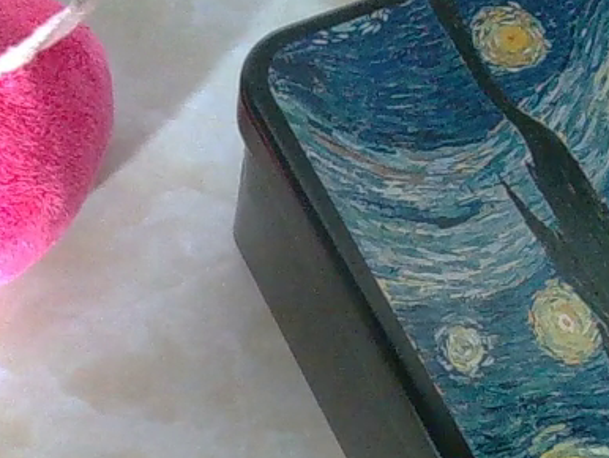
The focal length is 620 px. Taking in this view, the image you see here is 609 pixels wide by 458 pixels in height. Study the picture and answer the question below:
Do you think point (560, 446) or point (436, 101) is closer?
point (560, 446)

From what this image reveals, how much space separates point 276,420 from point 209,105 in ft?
0.359

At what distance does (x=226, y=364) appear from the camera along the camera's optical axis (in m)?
0.188

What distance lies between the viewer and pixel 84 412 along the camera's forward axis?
0.177 meters

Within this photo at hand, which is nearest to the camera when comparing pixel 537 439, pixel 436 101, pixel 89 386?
pixel 537 439

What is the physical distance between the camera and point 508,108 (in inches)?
5.25

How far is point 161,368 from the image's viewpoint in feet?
0.606

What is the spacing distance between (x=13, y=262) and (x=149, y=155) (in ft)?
0.222

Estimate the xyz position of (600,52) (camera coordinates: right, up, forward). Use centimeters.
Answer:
(6.6, 3.9, 14.2)

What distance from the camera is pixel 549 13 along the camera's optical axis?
14.4 cm

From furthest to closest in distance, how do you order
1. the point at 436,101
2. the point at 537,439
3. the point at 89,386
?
the point at 89,386
the point at 436,101
the point at 537,439

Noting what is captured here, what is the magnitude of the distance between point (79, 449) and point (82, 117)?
93 millimetres

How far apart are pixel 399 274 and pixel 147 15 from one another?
0.160 m

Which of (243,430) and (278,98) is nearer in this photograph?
(278,98)

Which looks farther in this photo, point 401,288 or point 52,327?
point 52,327

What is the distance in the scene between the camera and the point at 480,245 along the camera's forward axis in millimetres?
120

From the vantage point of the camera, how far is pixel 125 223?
0.199 metres

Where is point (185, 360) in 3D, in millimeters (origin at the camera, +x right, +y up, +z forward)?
(-36, -40, 187)

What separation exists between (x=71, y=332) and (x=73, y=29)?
0.283ft

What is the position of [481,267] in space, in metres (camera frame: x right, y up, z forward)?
(0.034, -0.007, 0.118)

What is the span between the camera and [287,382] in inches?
7.44

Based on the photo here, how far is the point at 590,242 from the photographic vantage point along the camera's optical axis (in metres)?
0.123
